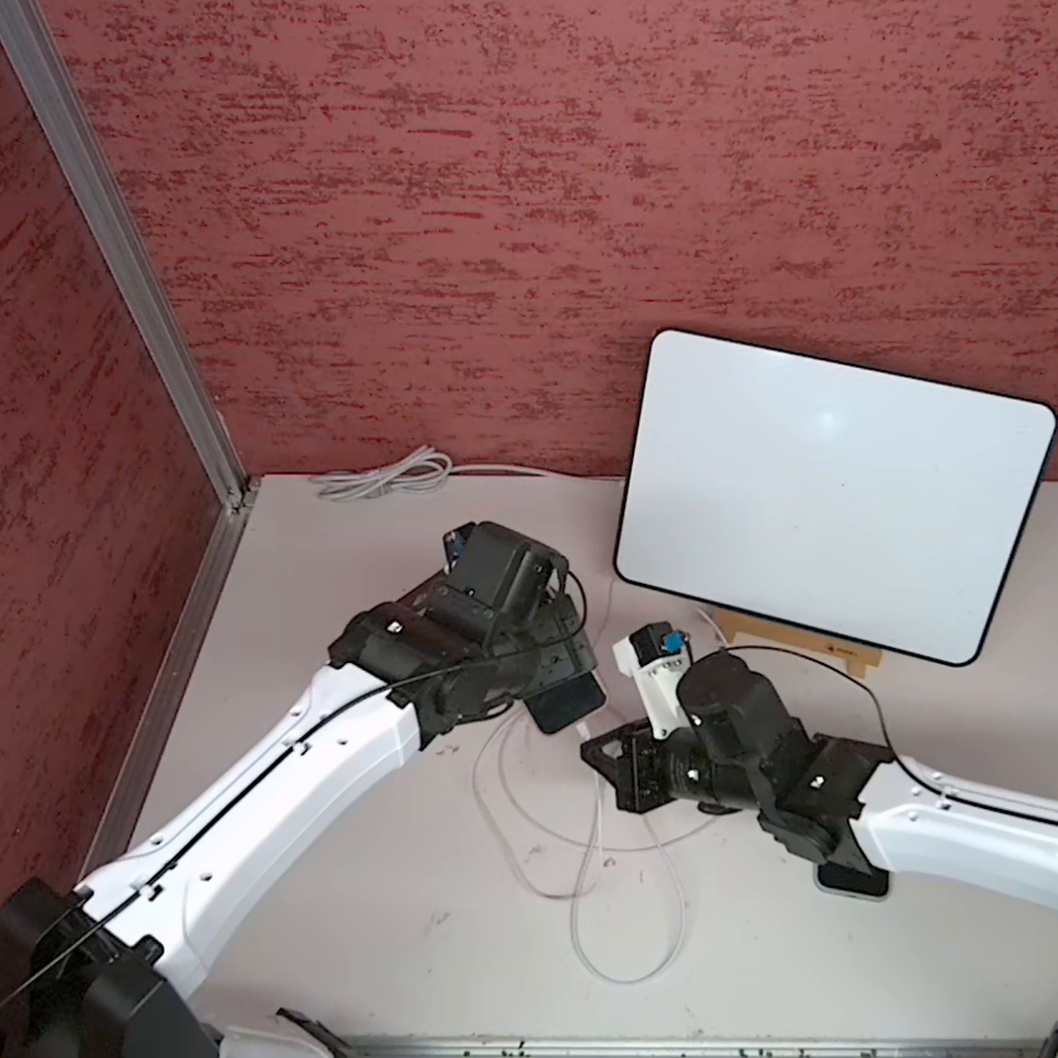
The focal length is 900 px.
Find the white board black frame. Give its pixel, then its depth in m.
(852, 502), 0.918 m
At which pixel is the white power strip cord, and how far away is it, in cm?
(424, 463), 121.2 cm
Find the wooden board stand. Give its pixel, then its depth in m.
(857, 660), 1.022 m
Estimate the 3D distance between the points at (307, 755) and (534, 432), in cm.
77.3
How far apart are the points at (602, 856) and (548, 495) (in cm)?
51.5
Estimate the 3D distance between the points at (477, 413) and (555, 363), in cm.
13.7
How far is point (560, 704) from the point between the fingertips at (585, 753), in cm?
5.0
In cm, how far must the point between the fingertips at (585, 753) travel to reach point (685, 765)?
13.5
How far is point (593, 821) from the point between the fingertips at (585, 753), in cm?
14.4
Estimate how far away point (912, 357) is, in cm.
111.4
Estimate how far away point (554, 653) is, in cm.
71.2
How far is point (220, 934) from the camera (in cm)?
44.3
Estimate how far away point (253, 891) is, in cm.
46.0
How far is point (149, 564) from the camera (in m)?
1.069
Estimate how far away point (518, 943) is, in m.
0.852
